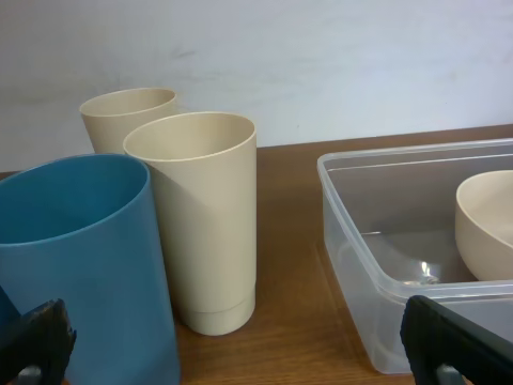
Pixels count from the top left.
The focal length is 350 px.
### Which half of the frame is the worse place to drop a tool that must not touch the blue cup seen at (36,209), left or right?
left

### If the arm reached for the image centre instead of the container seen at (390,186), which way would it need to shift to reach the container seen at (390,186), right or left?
right

